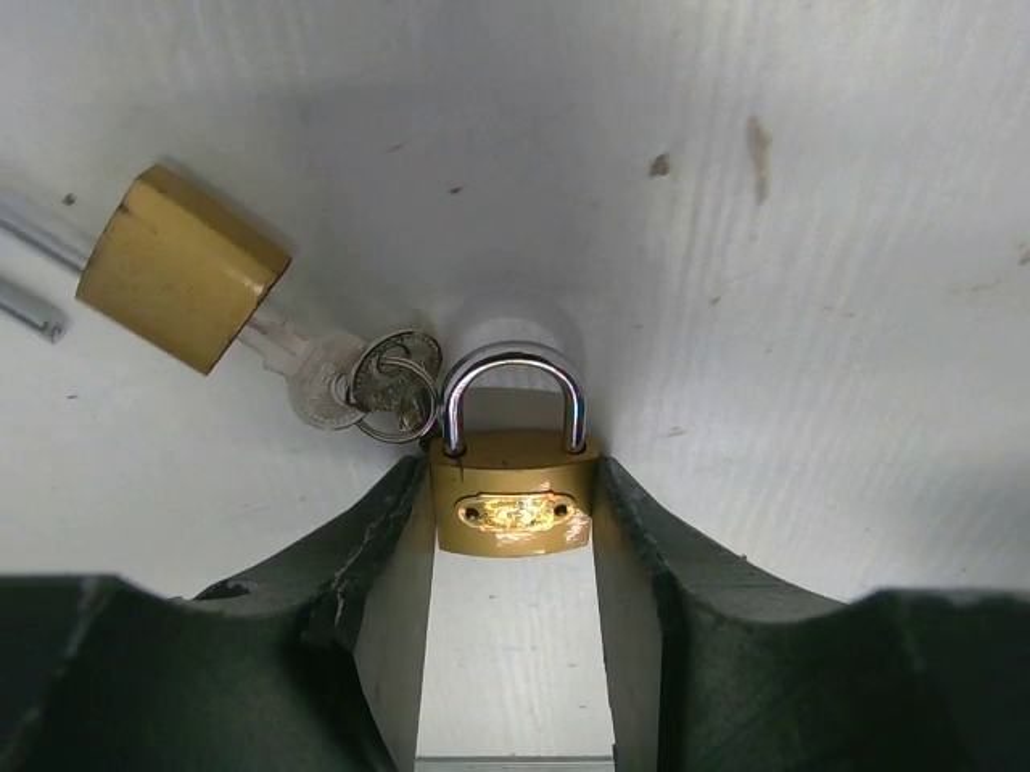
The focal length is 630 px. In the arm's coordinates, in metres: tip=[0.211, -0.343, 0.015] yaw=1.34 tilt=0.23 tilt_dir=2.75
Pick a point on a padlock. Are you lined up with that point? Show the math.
Padlock: pixel (512, 491)
Spot straight below the gripper: (516, 468)
Offset right in the picture ≈ 0.000 m
Offset up in the picture ≈ 0.006 m (as if seen from straight overhead; perspective puts the point's pixel below the landing spot)
Picture right, in the arm's axes = (cos(yaw), sin(yaw)) = (cos(1.34), sin(1.34)) = (0.229, 0.973)
Picture up, in the arm's axes = (-sin(yaw), cos(yaw)) = (-0.973, 0.229)
Move = offset right * picture right + offset up * picture up = 0.000 * (0.229, 0.973) + 0.006 * (-0.973, 0.229) = (-0.006, 0.001) m
Target = tip + move = (0.211, -0.343) + (-0.006, 0.001) = (0.205, -0.342) m
Distance to move = sqrt((-0.006)^2 + 0.001^2) = 0.006 m
Lined up (within 0.02 m)? 0.006 < 0.02, so yes
